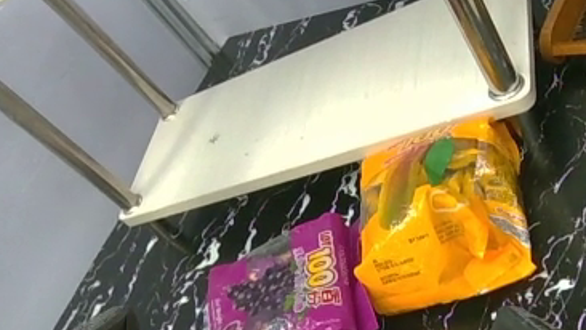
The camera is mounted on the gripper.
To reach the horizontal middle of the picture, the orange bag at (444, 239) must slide left.
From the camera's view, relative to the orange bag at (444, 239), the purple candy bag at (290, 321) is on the left.
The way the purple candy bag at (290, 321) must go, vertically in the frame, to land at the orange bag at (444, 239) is up.
